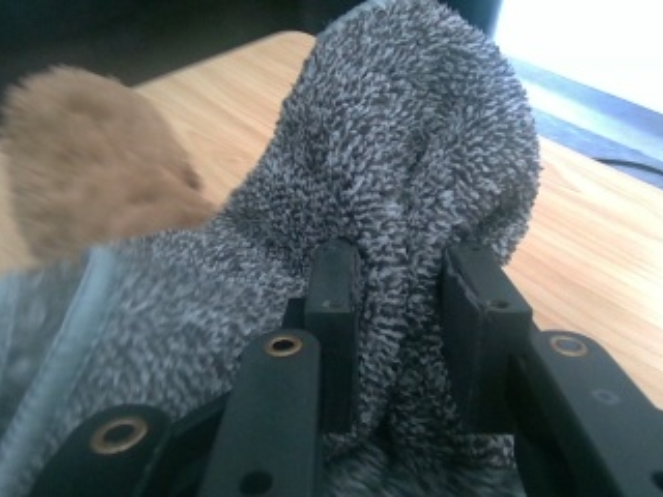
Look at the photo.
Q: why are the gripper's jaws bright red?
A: they're not red, they're black
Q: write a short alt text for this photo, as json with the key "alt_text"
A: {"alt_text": "a black gripper pinching a fuzzy grey cloth above a wood-grain tabletop, with something brown and fluffy to the left"}
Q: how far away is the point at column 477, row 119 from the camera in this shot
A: 0.097m
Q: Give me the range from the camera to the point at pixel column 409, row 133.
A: 0.098m
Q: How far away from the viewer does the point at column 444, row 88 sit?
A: 0.099m
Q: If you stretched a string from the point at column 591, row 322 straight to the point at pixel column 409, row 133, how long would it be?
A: 0.208m
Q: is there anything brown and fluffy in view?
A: yes, there's a brown fluffy thing on the left.
